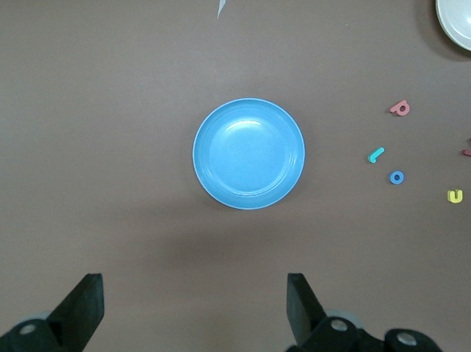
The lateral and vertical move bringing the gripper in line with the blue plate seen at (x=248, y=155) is 6.9 centimeters right and 3.9 centimeters up.
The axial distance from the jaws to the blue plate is 40.9 centimeters.
